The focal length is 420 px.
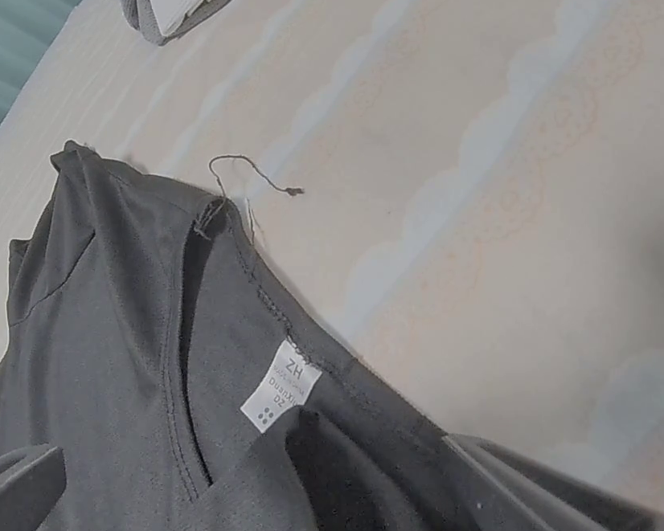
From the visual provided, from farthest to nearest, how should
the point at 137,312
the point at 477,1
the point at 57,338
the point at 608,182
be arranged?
1. the point at 57,338
2. the point at 137,312
3. the point at 477,1
4. the point at 608,182

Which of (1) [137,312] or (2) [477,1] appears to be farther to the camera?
(1) [137,312]

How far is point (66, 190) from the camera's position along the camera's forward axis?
251 mm

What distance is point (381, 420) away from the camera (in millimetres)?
118

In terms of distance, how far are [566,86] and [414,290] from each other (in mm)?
79

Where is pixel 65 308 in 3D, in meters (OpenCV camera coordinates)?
(-0.178, 0.032, 0.244)

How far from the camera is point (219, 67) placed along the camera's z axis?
0.236m

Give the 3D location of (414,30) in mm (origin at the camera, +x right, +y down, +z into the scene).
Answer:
(37, -95, 158)

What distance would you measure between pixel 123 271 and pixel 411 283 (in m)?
0.149

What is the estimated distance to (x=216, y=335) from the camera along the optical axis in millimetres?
160

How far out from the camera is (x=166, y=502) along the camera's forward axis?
0.144m

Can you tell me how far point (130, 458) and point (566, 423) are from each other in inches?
6.61

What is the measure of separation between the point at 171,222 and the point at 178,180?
0.138 ft

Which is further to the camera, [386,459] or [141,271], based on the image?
[141,271]

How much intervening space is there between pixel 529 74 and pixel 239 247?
123 mm

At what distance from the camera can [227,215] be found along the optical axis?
0.176 metres

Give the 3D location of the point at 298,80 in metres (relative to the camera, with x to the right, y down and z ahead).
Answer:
(-0.014, -0.089, 0.189)

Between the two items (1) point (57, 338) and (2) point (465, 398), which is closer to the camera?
(2) point (465, 398)

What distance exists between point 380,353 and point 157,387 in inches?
3.94

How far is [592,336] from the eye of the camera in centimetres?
9.7

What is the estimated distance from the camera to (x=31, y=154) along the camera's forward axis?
1.642 ft

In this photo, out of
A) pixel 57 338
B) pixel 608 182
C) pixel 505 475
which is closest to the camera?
pixel 505 475

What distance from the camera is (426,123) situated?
0.468ft
